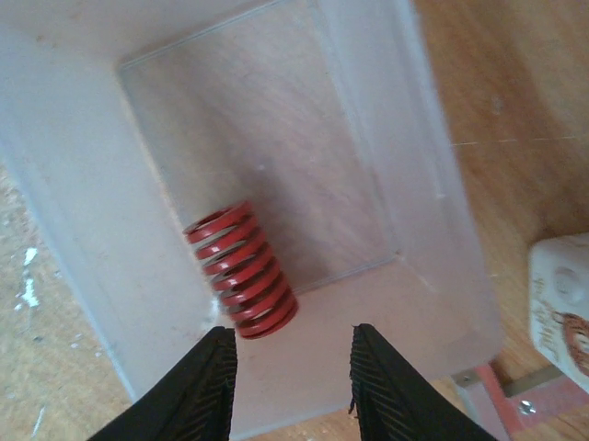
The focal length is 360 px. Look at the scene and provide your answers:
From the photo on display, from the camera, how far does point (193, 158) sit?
160 millimetres

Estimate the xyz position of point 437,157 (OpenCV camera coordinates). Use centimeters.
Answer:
(6.5, -2.7, 15.8)

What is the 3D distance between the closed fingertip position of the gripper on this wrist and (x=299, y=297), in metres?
0.078

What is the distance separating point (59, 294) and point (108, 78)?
0.107 m

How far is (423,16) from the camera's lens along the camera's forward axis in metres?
0.147

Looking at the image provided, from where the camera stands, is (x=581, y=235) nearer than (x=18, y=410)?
Yes

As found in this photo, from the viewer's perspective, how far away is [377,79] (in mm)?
151

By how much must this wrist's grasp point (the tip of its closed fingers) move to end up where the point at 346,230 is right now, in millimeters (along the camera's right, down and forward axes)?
(25, -28, 70)

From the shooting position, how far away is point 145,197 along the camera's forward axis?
0.165 meters

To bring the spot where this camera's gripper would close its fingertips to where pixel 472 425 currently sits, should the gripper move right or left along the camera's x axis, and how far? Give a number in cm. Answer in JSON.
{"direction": "right", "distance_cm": 2.5}

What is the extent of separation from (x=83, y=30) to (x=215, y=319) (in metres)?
0.142

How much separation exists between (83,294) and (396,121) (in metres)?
0.170

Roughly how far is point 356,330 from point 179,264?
4.17 inches

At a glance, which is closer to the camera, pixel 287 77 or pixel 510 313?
pixel 287 77

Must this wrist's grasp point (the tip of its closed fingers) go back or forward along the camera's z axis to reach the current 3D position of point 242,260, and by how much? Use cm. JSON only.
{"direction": "forward", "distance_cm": 4.6}

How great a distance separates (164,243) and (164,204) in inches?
0.73

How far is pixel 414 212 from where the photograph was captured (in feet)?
0.537

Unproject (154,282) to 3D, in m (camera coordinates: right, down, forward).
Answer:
(-0.067, 0.031, 0.174)

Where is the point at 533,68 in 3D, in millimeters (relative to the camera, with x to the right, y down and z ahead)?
(103, -64, 151)

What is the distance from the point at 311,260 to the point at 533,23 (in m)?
0.138

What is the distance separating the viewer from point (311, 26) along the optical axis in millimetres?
148

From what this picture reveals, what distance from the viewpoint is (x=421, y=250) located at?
0.530 feet

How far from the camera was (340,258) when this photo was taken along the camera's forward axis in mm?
169

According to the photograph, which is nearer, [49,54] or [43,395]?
[49,54]

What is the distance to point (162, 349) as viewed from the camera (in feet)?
0.595
